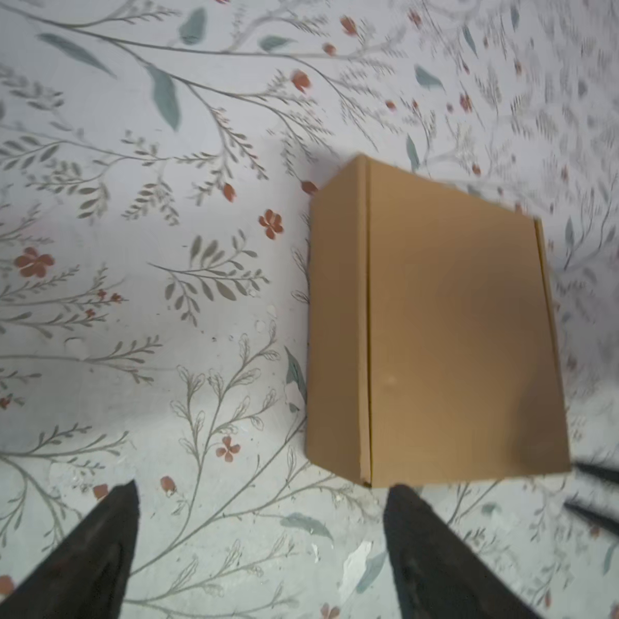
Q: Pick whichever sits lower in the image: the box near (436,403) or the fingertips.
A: the fingertips
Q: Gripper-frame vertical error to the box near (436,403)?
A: down by 30 mm
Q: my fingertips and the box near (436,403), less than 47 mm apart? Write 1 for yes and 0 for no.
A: 0
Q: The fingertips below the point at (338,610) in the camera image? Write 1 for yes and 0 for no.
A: 0
